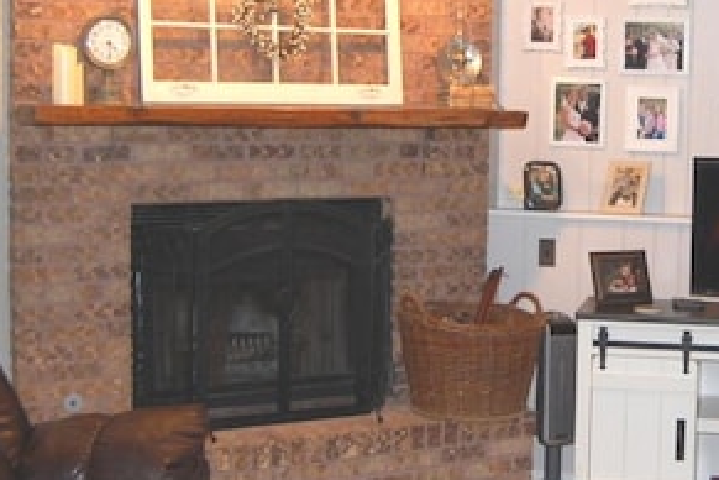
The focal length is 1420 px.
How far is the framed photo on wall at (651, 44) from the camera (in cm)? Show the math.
Opposite edges: (622, 47), (687, 47)
True span: about 25.0 cm
Apparent span = 687 - 622 = 65 px
Depth = focal length * true span / apparent span = 1420 * 25.0 / 65 = 546.2 cm
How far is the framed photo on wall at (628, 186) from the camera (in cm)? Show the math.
Opposite edges: (625, 159), (625, 214)
True span: about 21.3 cm
Apparent span = 214 - 159 = 55 px
Depth = focal length * true span / apparent span = 1420 * 21.3 / 55 = 549.9 cm
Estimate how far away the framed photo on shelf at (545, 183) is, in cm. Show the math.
Opposite edges: (543, 160), (544, 211)
True span: about 20.1 cm
Apparent span = sqrt((544 - 543)^2 + (211 - 160)^2) = 51 px
Depth = focal length * true span / apparent span = 1420 * 20.1 / 51 = 559.6 cm
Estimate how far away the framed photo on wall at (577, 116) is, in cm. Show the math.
Opposite edges: (577, 79), (577, 146)
True span: about 25.9 cm
Apparent span = 146 - 79 = 67 px
Depth = focal length * true span / apparent span = 1420 * 25.9 / 67 = 548.9 cm
